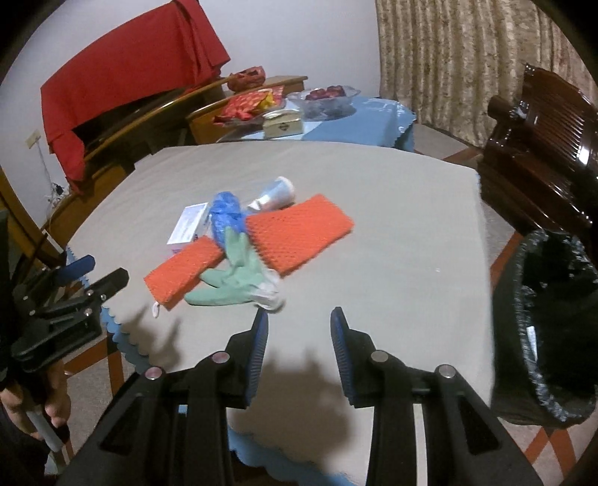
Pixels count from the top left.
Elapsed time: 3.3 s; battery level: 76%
> How much more depth does point column 189, row 173 have than point column 392, row 385 (inches)? Answer in JSON.
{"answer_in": 22}
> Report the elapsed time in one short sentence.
The elapsed time is 3.3 s.
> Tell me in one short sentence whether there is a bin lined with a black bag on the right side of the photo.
Yes, there is a bin lined with a black bag on the right.
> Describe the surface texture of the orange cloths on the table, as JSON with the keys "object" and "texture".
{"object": "orange cloths", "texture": "bumpy"}
> In the actual world, the glove @ column 232, row 280 is how far from point column 200, row 227 (inches)? Answer in JSON.
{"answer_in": 6}
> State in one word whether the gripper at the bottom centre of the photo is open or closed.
Open
